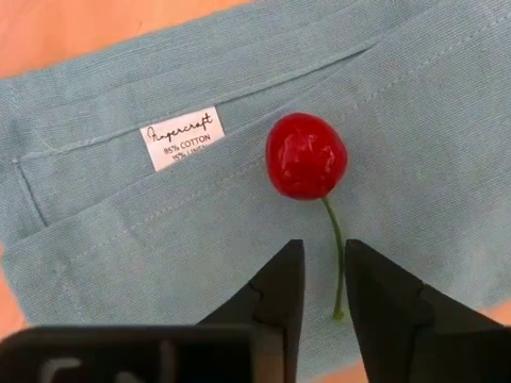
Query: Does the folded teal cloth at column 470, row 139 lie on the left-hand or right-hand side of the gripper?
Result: right
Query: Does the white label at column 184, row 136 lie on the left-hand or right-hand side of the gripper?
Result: left
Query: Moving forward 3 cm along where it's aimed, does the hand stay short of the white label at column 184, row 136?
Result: No.
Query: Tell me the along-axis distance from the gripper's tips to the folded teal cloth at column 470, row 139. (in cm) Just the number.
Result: 1.3
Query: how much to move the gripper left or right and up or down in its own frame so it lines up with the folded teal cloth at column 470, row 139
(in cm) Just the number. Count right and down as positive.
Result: 4.5, -3.3
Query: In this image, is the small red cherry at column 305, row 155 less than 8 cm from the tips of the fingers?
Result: Yes.
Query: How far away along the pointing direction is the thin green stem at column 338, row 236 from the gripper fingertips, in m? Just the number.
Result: 0.007
